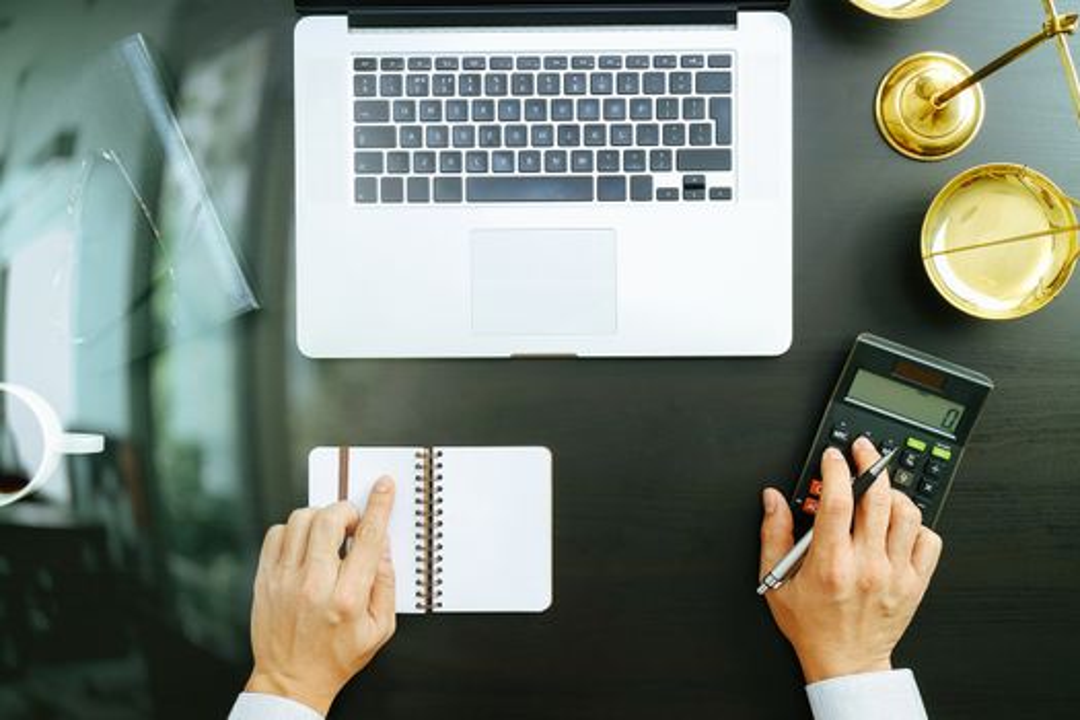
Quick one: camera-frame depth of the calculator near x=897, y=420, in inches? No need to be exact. approximately 39 in
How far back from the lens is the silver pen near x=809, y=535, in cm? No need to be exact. approximately 99 cm
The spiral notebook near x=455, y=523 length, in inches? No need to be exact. approximately 8 in
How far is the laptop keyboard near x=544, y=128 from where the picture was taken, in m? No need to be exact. approximately 0.99 m
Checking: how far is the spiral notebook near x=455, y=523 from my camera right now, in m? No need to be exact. approximately 1.01 m
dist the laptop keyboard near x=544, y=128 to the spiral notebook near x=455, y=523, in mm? approximately 292 mm
